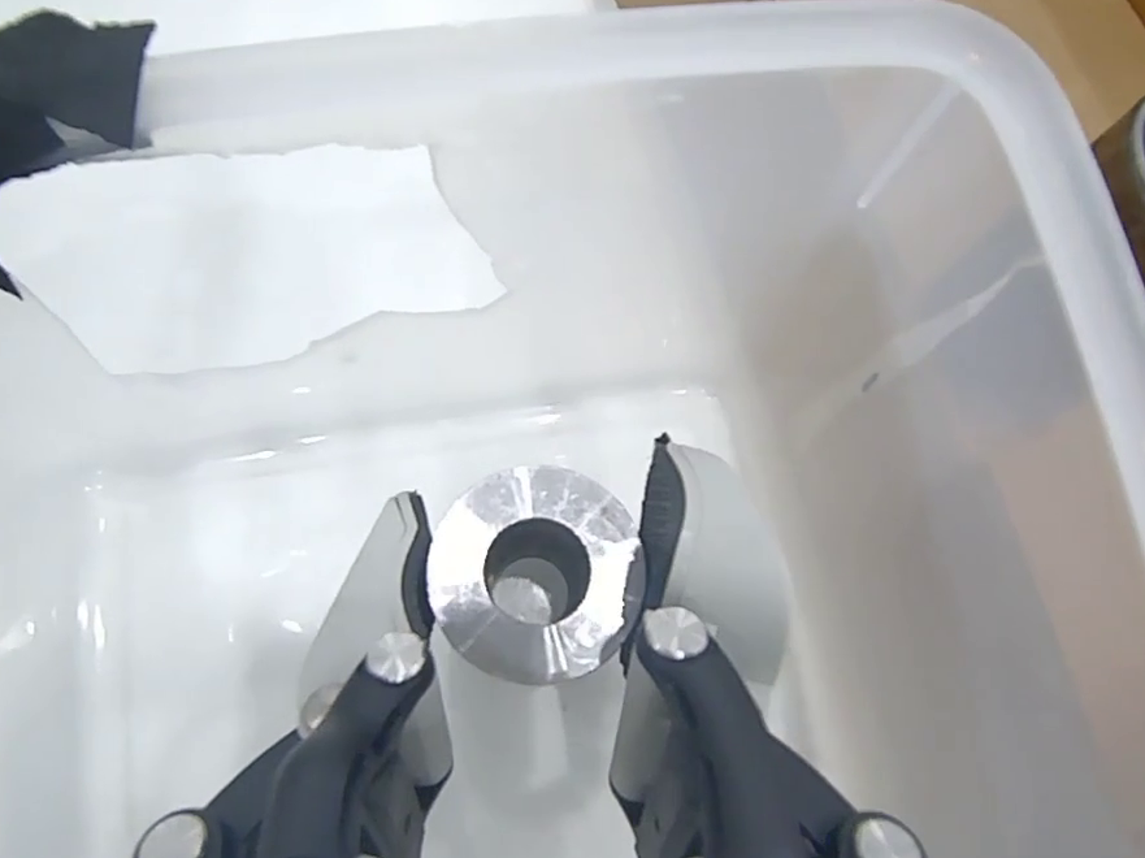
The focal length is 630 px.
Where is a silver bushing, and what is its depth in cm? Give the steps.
Pixel: (528, 650)
Opposite edges: (532, 467), (532, 685)
Size in the image = 685 - 467 = 218 px
Actual size ≈ 3.7 cm
Depth = focal length * actual size / size in the image = 630 * 3.7 / 218 = 10.7 cm
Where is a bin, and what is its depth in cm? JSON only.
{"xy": [1115, 267], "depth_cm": 7.1}
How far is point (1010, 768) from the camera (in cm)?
8.9
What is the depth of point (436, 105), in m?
0.078
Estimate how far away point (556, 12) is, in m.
0.200
